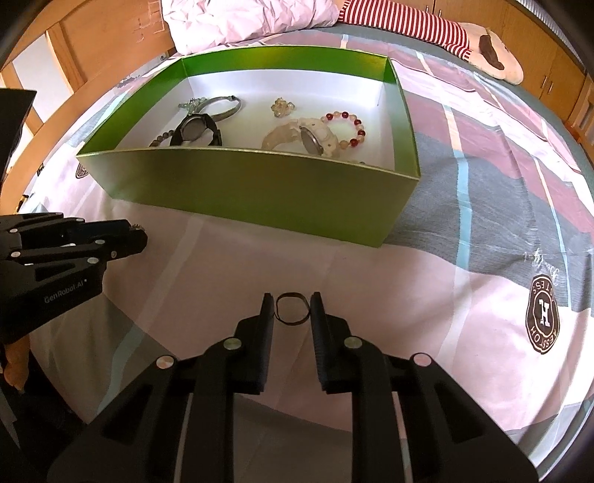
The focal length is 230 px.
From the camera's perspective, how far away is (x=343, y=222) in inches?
5.39

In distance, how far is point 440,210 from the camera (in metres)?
0.16

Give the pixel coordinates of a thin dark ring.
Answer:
[291,308]

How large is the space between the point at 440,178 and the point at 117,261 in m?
0.31

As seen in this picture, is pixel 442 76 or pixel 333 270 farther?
pixel 442 76

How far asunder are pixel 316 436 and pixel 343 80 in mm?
335

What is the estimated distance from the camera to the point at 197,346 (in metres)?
0.13

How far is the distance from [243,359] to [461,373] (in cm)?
14.9

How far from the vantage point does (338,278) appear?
0.480ft

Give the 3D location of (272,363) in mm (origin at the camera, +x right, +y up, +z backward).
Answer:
(-13, -74, -125)

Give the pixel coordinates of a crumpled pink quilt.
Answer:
[252, 18]

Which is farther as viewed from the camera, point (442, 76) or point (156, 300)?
point (442, 76)

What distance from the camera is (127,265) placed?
158mm

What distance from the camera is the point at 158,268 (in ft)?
0.51

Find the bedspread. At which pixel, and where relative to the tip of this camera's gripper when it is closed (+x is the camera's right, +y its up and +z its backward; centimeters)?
(482, 222), offset (17.4, 5.4, -2.8)

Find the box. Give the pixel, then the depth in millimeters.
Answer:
(259, 185), 124 millimeters

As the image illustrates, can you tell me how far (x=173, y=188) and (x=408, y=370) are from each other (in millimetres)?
173

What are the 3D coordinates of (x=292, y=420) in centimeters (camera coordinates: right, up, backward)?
(-0.1, -10.8, -10.7)

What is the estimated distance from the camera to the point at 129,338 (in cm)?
13.0

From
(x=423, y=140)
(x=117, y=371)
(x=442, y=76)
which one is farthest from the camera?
(x=442, y=76)

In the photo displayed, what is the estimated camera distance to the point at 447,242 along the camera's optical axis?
0.15 m

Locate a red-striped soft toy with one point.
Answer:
(445, 33)
